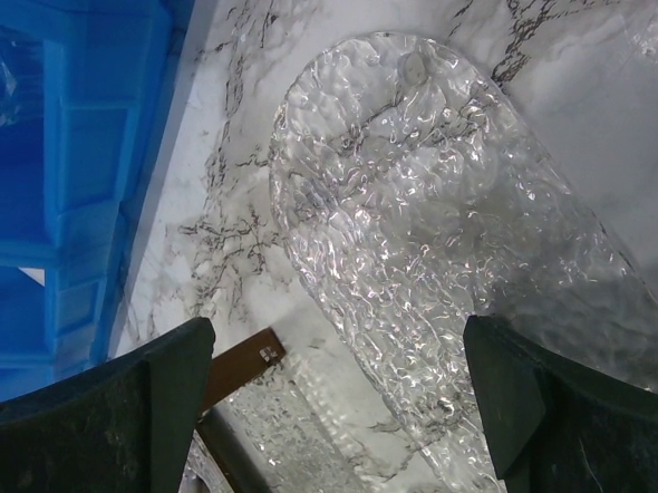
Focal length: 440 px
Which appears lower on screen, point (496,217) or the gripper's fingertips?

the gripper's fingertips

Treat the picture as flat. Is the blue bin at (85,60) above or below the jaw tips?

above

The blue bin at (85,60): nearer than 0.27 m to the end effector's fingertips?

yes

